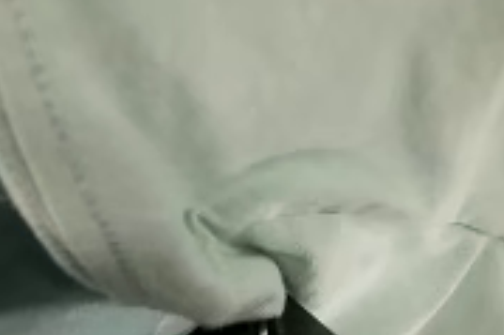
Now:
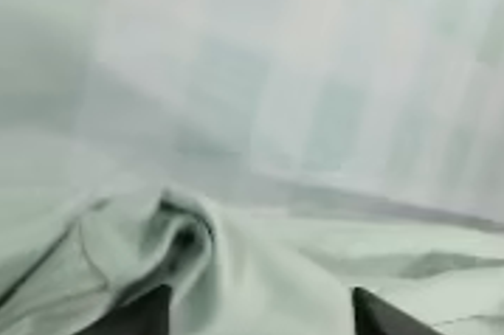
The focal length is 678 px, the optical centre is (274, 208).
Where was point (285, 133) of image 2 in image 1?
out of view
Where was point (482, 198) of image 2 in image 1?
out of view
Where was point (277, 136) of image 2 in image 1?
out of view
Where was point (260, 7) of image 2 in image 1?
out of view
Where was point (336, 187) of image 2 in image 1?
out of view
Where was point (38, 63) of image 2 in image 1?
out of view
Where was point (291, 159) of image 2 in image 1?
out of view
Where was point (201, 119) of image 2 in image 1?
out of view
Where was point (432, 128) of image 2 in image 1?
out of view
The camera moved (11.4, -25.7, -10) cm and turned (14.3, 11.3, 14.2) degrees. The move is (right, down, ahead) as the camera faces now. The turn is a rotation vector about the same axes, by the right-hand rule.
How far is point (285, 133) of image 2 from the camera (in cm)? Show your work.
Match in image 1: out of view, so can't triangulate
Depth ~ 27.3 cm
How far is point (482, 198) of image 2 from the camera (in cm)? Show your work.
Match in image 1: out of view, so can't triangulate
Depth ~ 48.6 cm
